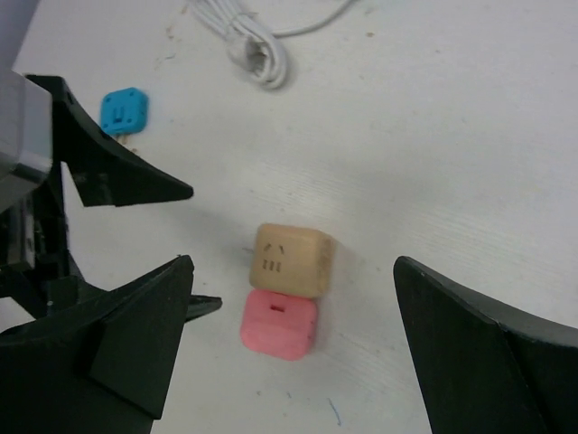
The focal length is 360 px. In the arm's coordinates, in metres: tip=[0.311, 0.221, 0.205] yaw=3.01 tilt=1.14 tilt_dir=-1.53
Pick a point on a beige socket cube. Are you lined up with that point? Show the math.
Beige socket cube: at (293, 257)
Going straight down, the gripper lands at: (369, 287)
Offset right in the image ≈ -0.051 m
Offset up in the image ≈ 0.022 m
Image right, in the arm's axes = (cos(yaw), sin(yaw)) = (cos(3.01), sin(3.01)) = (-0.991, 0.131)
Image up, in the arm's axes = (-sin(yaw), cos(yaw)) = (-0.131, -0.991)
Move = offset right * image right + offset up * image up = -0.051 * (-0.991, 0.131) + 0.022 * (-0.131, -0.991) = (0.048, -0.028) m
Target = tip + move = (0.311, 0.221) + (0.048, -0.028) = (0.359, 0.193) m
Length of the move = sqrt(0.048^2 + (-0.028)^2) = 0.056 m
Lined up (within 0.02 m)? 0.056 >= 0.02, so no
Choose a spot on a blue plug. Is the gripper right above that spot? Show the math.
Blue plug: at (125, 108)
Going straight down, the gripper lands at: (369, 287)
Offset right in the image ≈ -0.290 m
Offset up in the image ≈ 0.226 m
Image right, in the arm's axes = (cos(yaw), sin(yaw)) = (cos(3.01), sin(3.01)) = (-0.991, 0.131)
Image up, in the arm's axes = (-sin(yaw), cos(yaw)) = (-0.131, -0.991)
Move = offset right * image right + offset up * image up = -0.290 * (-0.991, 0.131) + 0.226 * (-0.131, -0.991) = (0.258, -0.262) m
Target = tip + move = (0.311, 0.221) + (0.258, -0.262) = (0.569, -0.041) m
Length of the move = sqrt(0.258^2 + (-0.262)^2) = 0.368 m
Lined up (within 0.02 m)? 0.368 >= 0.02, so no
